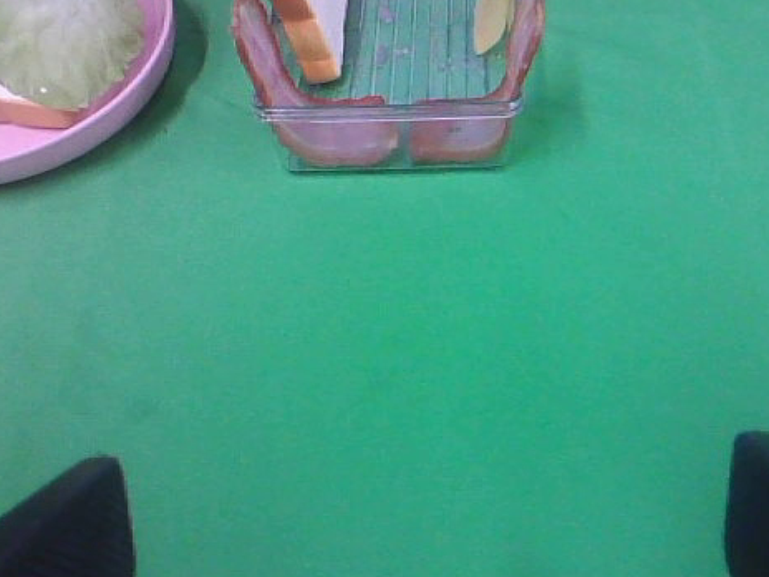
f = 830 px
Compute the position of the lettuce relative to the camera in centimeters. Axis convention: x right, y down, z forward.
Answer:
-18.9, -13.8, 43.2
